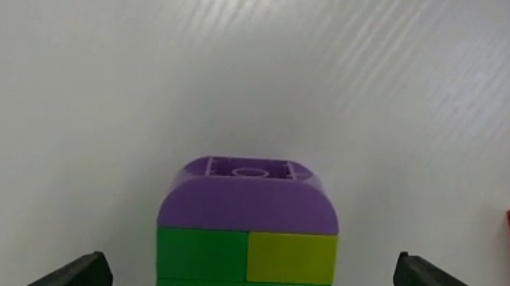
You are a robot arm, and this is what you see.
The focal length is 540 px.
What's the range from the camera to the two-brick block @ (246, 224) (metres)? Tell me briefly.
Measured from the camera, the two-brick block @ (246, 224) is 0.186 m away.
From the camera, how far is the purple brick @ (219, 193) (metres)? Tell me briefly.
The z-distance from the camera to the purple brick @ (219, 193) is 0.183 m.
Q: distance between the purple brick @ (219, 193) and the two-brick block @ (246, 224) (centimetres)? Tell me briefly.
The distance separating the purple brick @ (219, 193) and the two-brick block @ (246, 224) is roughly 1.5 cm.
